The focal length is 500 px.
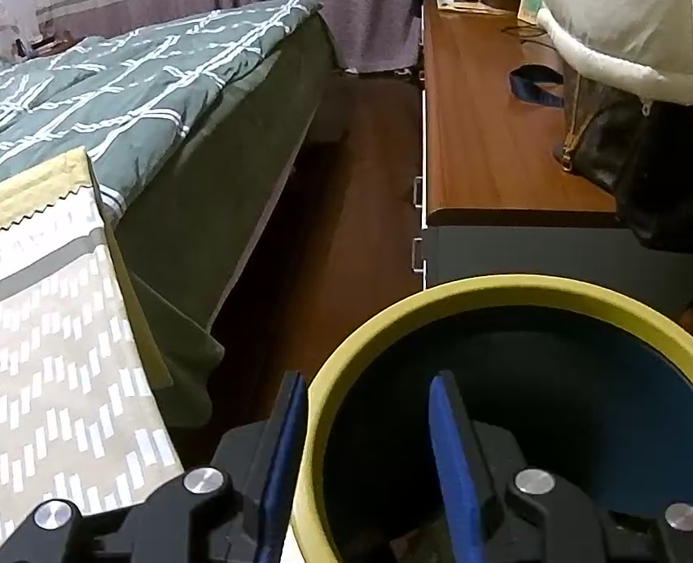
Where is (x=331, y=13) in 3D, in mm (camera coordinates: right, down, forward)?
(-96, -1537, 2585)

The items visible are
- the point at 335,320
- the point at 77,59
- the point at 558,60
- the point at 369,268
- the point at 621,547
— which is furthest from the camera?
the point at 77,59

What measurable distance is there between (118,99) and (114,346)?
108.3 cm

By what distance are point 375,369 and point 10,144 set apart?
46.20 inches

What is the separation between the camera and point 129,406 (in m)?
0.19

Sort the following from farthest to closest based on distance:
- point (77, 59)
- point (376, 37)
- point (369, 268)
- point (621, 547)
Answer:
1. point (376, 37)
2. point (77, 59)
3. point (369, 268)
4. point (621, 547)

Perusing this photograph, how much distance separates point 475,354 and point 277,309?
1102 millimetres

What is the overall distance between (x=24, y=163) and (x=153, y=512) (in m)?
1.06

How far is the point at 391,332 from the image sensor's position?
0.28 metres

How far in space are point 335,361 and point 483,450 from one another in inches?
7.03

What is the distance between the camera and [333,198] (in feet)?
5.92

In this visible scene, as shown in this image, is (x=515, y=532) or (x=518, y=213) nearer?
(x=515, y=532)

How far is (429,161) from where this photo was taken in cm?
70.6

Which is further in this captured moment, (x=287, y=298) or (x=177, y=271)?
(x=287, y=298)

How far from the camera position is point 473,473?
78 mm

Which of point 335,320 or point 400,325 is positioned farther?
point 335,320

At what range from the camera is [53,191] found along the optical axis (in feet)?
1.05

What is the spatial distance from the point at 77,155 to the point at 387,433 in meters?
0.31

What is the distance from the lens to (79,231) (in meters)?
0.29

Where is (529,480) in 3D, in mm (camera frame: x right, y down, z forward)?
(30, 33, 75)

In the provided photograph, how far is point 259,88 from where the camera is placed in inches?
49.63

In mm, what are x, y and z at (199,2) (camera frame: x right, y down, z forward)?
(-918, -1702, 2635)

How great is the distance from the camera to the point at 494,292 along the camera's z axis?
0.29 m
